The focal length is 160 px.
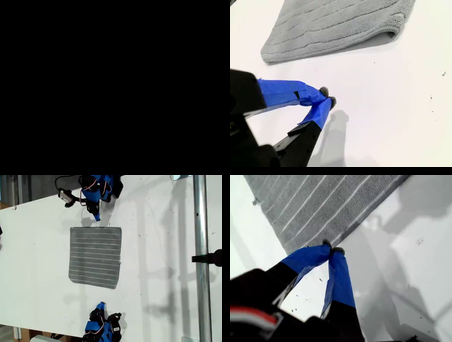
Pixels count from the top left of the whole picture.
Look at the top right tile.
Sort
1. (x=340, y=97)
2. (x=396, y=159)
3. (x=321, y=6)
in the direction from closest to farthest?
(x=396, y=159) < (x=340, y=97) < (x=321, y=6)

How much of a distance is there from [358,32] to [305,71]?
88 millimetres

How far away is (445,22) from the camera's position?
132 mm

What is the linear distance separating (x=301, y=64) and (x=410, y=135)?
165mm

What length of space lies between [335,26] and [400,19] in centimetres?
8.8

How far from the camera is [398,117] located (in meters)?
0.128

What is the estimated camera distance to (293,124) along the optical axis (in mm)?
188

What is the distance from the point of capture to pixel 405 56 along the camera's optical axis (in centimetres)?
14.1

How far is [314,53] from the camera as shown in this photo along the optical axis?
0.213 m

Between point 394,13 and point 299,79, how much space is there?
0.140 m

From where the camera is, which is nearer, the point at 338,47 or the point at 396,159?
the point at 396,159

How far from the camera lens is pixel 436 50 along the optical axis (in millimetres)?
129

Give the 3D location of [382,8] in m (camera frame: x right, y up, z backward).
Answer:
(0.043, 0.078, -0.166)

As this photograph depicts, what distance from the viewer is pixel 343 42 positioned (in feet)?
0.613

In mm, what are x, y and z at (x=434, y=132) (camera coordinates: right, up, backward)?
(66, -35, -112)

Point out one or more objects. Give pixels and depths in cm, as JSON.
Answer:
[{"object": "towel", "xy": [334, 28], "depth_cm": 20.7}]

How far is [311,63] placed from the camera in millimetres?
213

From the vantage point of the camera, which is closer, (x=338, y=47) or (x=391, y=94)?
(x=391, y=94)
